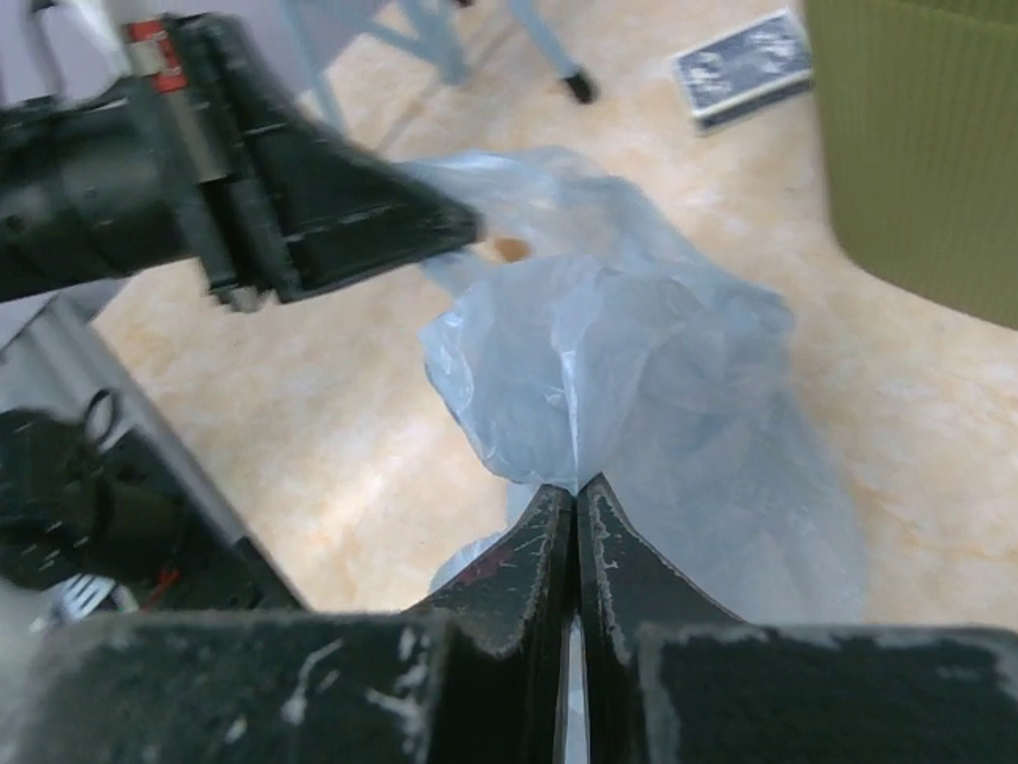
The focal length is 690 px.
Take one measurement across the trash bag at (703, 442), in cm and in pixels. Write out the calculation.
Actual size ~ 24.6 cm
Opposite edges: (455, 253), (862, 563)
Size in pixels = sqrt((862 - 455)**2 + (563 - 253)**2) = 512 px
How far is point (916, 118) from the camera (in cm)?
26.6
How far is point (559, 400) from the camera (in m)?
0.146
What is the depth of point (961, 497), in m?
0.343
